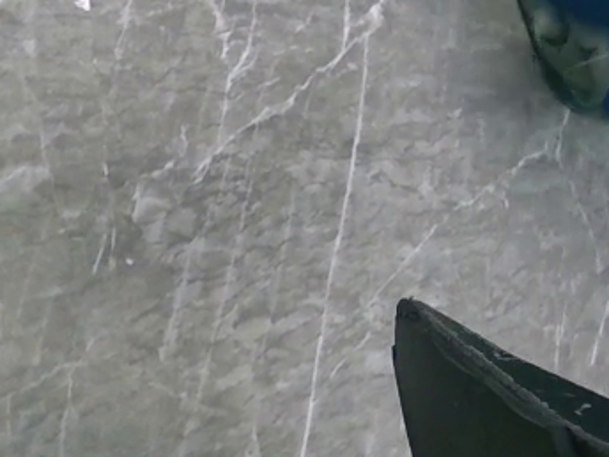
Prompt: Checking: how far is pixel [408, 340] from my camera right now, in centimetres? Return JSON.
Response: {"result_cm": 14.3}

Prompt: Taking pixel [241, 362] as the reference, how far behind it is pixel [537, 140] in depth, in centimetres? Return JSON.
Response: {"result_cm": 20.2}

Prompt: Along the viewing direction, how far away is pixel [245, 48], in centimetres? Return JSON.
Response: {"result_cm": 46.8}

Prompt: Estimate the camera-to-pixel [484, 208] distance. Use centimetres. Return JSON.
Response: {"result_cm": 57.1}

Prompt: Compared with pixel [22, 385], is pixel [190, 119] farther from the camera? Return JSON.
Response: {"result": true}

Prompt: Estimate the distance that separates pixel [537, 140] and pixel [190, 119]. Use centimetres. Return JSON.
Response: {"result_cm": 33.2}

